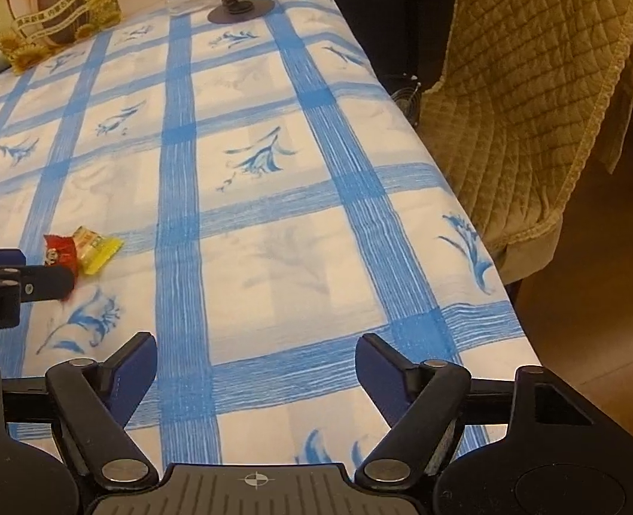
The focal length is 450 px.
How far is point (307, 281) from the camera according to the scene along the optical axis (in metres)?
0.241

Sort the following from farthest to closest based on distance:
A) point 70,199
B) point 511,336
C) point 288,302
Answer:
point 70,199 → point 288,302 → point 511,336

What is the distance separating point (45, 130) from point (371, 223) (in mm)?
343

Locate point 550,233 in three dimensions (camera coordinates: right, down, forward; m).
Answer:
(0.398, -0.036, 0.684)

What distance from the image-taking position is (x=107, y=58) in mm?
469

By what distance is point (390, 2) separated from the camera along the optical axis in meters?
0.915

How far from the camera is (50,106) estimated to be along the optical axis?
1.354 feet

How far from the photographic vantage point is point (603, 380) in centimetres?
90.5

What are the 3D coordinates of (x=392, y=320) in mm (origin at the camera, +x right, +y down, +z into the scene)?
(38, 31, 220)

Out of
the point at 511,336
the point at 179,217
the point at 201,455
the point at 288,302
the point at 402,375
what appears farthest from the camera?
the point at 179,217

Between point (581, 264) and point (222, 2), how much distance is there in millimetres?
1114

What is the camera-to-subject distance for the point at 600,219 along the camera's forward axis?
46.77 inches

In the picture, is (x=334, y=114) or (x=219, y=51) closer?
(x=334, y=114)

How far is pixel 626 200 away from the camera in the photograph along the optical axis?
47.90 inches

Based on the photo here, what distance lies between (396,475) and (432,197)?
23.0 cm

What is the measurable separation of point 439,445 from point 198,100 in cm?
36.7

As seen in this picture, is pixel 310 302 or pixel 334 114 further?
pixel 334 114

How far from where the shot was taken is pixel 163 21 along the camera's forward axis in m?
0.521

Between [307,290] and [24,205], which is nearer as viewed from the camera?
[307,290]

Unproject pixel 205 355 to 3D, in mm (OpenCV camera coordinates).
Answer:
(-55, 50, 218)

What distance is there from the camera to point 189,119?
0.351 meters

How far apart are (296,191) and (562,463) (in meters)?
0.243

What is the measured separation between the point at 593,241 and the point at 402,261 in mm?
1195
